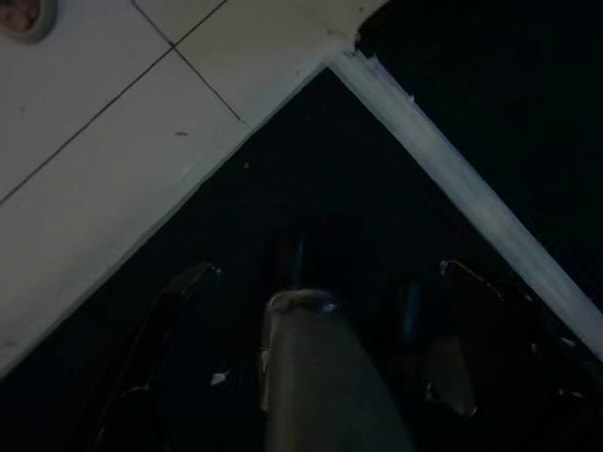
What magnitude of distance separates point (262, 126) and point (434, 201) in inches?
12.08

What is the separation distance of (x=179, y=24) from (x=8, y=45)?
10.04 inches

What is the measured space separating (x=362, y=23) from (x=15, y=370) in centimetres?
77.4

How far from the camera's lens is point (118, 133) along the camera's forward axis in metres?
0.61

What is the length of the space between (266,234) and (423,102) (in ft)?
1.09

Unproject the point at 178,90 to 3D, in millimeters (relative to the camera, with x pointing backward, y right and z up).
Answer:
(-618, -205, 217)

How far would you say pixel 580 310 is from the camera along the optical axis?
626 millimetres

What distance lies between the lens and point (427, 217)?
629 mm

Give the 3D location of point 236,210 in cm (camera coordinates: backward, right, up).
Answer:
(-60.9, -11.0, 2.2)

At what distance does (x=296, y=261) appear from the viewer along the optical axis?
0.57m

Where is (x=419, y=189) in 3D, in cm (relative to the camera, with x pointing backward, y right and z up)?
(-62.9, 18.8, 5.7)

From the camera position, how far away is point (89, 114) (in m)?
0.60

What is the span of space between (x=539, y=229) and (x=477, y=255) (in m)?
0.11

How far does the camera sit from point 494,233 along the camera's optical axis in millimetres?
631

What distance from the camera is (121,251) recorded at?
60.1 cm

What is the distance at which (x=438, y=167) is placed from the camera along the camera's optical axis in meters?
0.62

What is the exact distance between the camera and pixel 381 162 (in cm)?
62.6

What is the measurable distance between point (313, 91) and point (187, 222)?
0.29 metres
